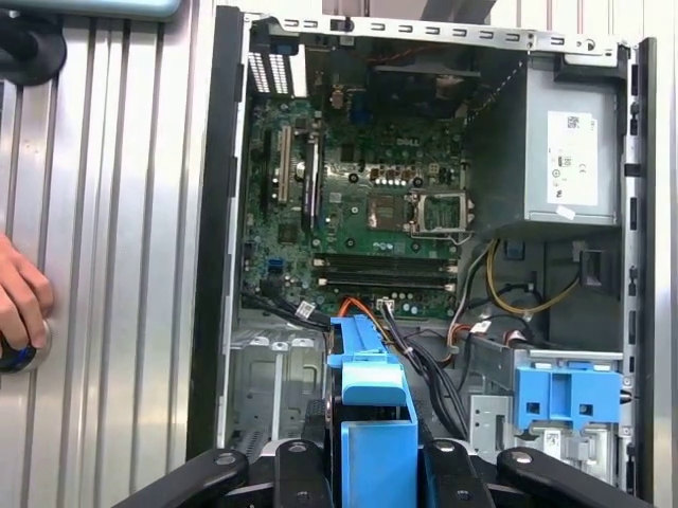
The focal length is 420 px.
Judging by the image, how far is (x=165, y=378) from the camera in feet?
1.572

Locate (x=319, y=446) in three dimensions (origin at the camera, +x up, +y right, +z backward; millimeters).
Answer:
(-53, -5, -119)

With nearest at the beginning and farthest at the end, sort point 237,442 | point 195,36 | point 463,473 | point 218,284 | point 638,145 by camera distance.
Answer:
point 463,473
point 218,284
point 638,145
point 237,442
point 195,36

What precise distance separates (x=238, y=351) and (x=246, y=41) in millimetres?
317

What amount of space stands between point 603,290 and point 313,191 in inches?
10.54

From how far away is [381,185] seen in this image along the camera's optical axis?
0.482m

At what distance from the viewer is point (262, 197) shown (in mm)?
473

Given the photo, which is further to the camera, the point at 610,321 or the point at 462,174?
the point at 462,174

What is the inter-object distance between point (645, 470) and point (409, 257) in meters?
0.274

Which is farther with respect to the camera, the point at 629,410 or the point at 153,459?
the point at 153,459

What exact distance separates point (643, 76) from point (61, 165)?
0.595m

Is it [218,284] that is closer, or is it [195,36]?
[218,284]

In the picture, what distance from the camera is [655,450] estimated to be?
32.1 centimetres

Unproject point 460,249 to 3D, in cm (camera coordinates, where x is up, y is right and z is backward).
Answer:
(1.1, 14.3, -48.7)

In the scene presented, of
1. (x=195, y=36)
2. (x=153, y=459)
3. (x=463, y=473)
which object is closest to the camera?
(x=463, y=473)

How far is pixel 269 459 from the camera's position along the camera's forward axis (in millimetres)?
115

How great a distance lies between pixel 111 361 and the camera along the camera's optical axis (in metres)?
0.478

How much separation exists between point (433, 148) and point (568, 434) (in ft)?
1.043

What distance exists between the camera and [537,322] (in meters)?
0.480

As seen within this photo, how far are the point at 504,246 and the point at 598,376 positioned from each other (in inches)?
7.87

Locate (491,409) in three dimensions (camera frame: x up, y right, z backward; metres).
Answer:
(-0.119, 0.122, -0.330)

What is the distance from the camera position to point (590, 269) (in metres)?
0.348

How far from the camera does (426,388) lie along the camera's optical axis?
471 millimetres
